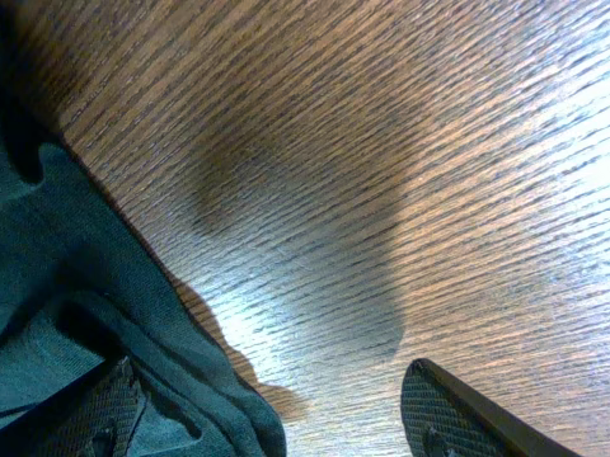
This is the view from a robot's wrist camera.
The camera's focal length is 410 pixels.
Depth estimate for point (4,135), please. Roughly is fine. I'd estimate 8 centimetres.
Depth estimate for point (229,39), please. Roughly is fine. I'd estimate 7 centimetres.
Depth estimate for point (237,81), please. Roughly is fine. I'd estimate 8 centimetres.
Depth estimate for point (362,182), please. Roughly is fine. I'd estimate 8 centimetres.
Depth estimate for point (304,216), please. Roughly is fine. I'd estimate 9 centimetres.
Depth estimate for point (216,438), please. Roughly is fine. I'd estimate 13 centimetres.
